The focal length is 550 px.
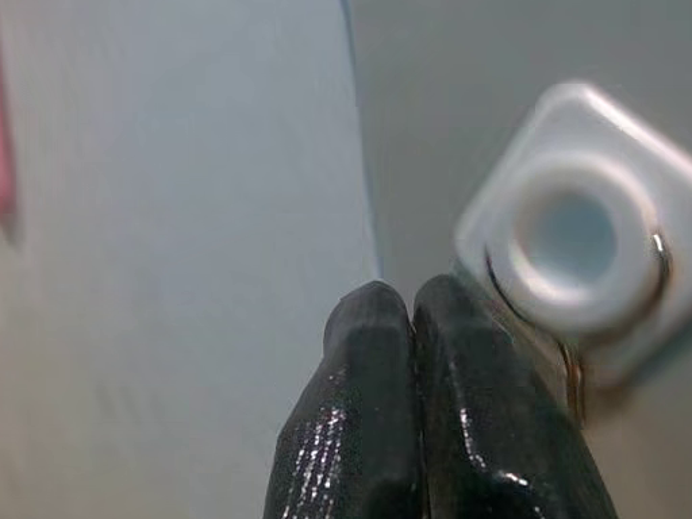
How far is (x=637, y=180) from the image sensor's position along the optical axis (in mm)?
87

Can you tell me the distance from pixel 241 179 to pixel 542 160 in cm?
11.0

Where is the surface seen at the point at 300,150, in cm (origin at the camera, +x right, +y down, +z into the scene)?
(-1.3, -3.0, 15.6)

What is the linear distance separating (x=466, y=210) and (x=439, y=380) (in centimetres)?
4.7

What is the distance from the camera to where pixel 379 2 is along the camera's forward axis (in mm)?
128

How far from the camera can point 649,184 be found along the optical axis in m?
0.09

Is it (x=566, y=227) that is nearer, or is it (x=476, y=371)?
(x=476, y=371)

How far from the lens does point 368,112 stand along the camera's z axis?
13.3 cm

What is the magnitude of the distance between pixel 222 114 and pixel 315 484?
15.3 cm

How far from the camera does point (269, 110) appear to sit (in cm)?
16.6

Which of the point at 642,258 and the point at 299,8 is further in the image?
the point at 299,8

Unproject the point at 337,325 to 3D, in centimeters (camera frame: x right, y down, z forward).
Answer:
(-0.1, 1.0, 8.6)

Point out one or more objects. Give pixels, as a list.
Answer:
- thin metal key ring [661,256]

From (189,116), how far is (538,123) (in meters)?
0.14

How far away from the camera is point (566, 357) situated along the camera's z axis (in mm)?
94

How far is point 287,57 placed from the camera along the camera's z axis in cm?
15.8

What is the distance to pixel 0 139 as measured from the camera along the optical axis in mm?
423

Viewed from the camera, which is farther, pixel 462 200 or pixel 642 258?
pixel 462 200
